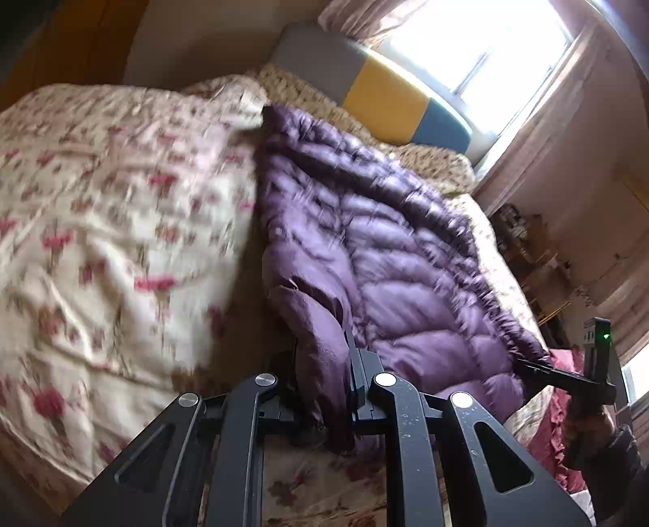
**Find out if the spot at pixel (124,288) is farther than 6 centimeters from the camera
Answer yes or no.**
yes

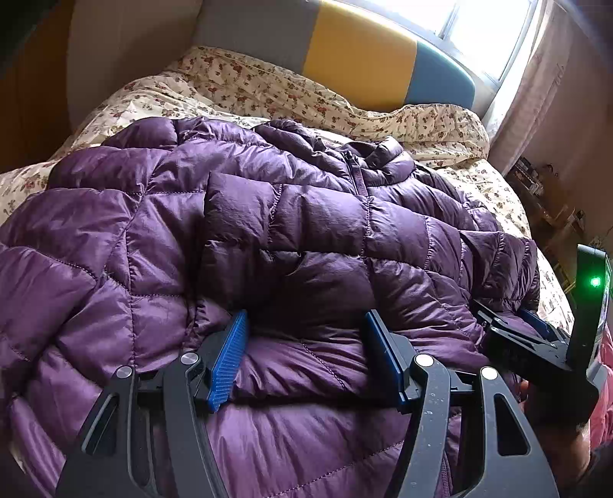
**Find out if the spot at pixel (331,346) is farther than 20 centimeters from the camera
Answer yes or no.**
no

